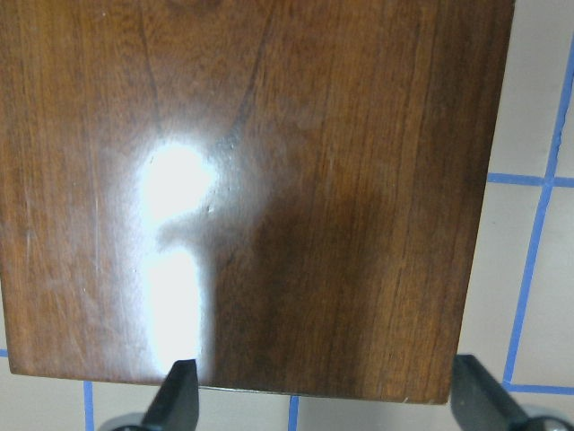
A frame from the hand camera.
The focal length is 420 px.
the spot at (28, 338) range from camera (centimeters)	24
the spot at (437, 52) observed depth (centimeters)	21
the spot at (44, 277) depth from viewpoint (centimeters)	23
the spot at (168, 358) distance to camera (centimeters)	24
